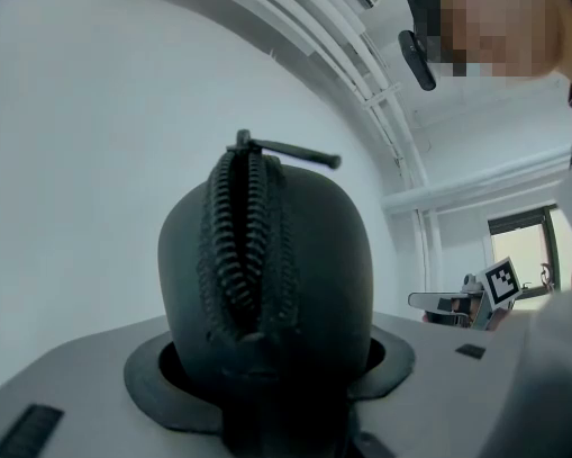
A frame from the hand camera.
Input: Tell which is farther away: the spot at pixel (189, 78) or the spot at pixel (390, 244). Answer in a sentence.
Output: Between the spot at pixel (189, 78) and the spot at pixel (390, 244), the more distant from the lens is the spot at pixel (390, 244).
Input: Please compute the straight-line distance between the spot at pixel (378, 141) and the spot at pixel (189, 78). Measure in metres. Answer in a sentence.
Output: The distance from the spot at pixel (378, 141) to the spot at pixel (189, 78) is 2.44m.
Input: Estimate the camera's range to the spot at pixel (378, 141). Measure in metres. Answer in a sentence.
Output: The estimated depth of the spot at pixel (378, 141) from the camera is 2.11m.
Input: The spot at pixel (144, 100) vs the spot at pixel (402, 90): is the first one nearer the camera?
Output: Yes
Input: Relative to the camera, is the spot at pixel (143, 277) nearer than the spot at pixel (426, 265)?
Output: Yes
